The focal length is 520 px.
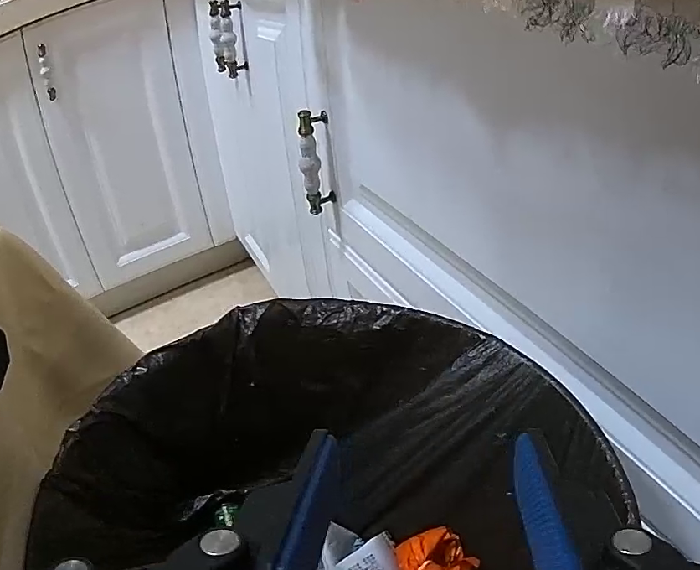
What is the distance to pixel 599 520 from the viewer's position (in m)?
0.077

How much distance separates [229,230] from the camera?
123.0 centimetres

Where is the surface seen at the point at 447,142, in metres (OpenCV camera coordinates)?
(0.065, -0.099, 0.343)

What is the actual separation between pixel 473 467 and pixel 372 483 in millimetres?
62

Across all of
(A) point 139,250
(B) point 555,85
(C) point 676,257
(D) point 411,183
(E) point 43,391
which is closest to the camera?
(C) point 676,257

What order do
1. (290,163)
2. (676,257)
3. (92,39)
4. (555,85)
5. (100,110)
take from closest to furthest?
(676,257) < (555,85) < (290,163) < (92,39) < (100,110)

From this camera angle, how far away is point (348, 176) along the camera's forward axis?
1.673ft

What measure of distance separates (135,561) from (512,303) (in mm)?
290

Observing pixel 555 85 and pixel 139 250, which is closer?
pixel 555 85

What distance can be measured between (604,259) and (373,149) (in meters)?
0.248

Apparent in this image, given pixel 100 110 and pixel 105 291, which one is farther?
pixel 105 291

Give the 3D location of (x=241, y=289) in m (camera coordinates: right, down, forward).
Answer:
(-0.257, 0.009, 1.204)

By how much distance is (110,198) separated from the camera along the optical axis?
1038mm

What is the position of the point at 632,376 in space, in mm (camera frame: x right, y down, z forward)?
(158, 51, 256)

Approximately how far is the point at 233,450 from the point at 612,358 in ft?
0.773

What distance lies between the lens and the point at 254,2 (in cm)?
59.2

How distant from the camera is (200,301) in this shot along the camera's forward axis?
1193mm

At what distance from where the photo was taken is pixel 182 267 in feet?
4.025

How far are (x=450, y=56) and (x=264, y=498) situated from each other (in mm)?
293

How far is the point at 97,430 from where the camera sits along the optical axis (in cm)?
24.4

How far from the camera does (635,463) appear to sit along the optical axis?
0.275 m

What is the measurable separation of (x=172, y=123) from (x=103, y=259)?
34.9cm

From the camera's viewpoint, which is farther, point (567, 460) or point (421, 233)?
point (421, 233)
